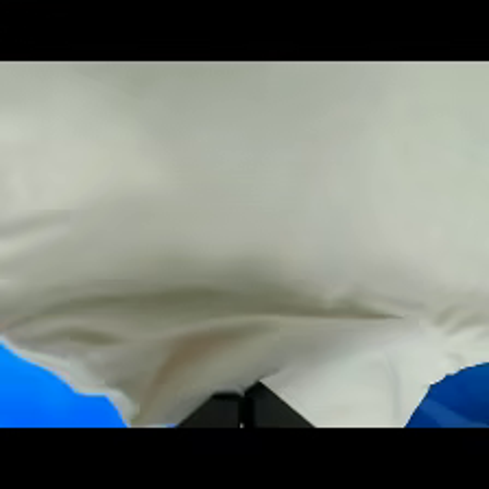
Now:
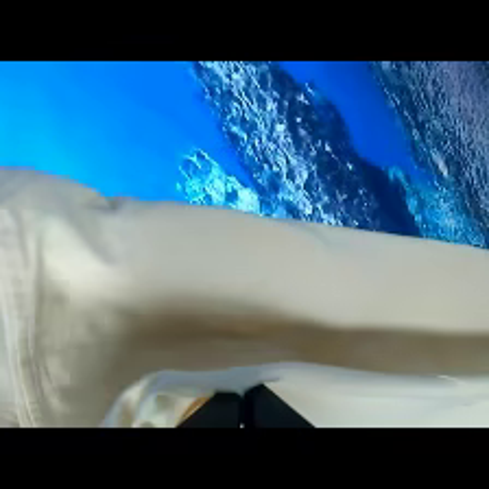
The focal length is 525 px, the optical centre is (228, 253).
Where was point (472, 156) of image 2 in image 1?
out of view
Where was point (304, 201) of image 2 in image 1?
out of view
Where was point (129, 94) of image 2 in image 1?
out of view
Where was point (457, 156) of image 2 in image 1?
out of view
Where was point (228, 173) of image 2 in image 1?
out of view
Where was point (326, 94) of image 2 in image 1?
out of view
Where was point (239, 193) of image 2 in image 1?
out of view
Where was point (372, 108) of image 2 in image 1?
out of view
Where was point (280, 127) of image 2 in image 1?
out of view
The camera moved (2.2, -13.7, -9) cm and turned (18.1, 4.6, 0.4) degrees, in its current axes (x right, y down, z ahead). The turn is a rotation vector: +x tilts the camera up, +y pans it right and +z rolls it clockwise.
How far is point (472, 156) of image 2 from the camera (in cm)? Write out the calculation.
Same point in image 1: out of view, so can't triangulate
Estimated depth ≈ 37.9 cm
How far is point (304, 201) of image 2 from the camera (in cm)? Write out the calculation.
Same point in image 1: out of view, so can't triangulate
Estimated depth ≈ 30.6 cm
